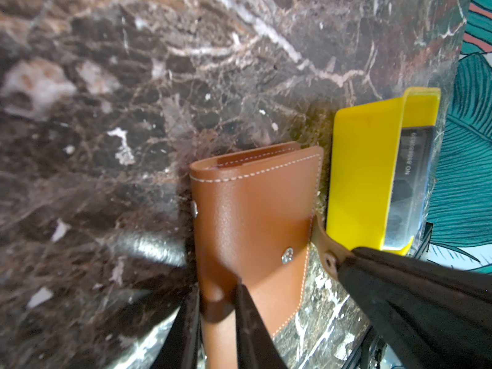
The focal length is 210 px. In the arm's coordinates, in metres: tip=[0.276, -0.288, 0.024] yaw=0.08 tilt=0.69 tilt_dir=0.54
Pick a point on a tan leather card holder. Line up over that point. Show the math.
Tan leather card holder: pixel (253, 188)
Going straight down, the gripper lands at: (213, 297)
Gap right in the picture: about 0.012 m
Gap up in the picture: about 0.048 m
Picture right, in the arm's axes = (cos(yaw), sin(yaw)) = (cos(0.08), sin(0.08)) = (0.997, 0.080)
Picture up, in the arm's axes = (-sin(yaw), cos(yaw)) = (-0.080, 0.997)
Move = gap right * picture right + gap up * picture up = 0.012 * (0.997, 0.080) + 0.048 * (-0.080, 0.997) = (0.008, 0.049) m
Target = tip + move = (0.276, -0.288) + (0.008, 0.049) = (0.284, -0.239) m
Distance to move = sqrt(0.008^2 + 0.049^2) = 0.050 m
Lined up already (within 0.02 m)? 0.050 >= 0.02, so no
